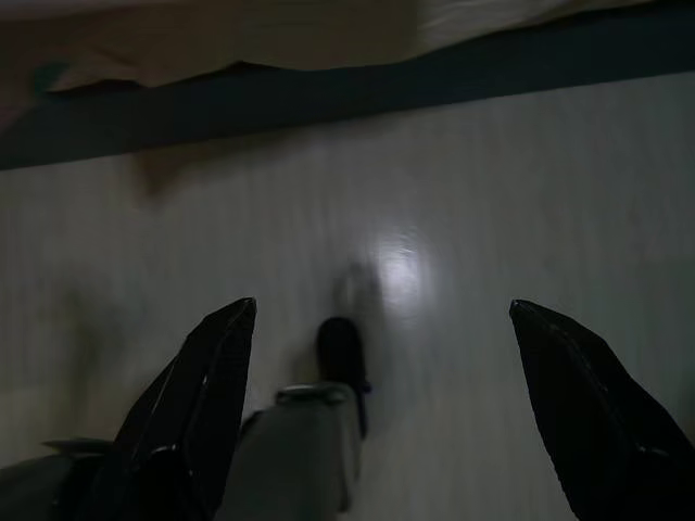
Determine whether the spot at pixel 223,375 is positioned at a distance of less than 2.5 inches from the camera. No
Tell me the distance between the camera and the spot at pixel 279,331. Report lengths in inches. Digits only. 26.4
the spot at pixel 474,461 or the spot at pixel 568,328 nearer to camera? spot at pixel 568,328
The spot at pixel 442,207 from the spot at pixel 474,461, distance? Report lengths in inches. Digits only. 14.9
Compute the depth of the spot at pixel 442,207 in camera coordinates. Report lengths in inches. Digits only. 26.3
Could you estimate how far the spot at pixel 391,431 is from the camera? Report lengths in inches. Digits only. 25.7
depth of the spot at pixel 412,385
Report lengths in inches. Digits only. 25.8
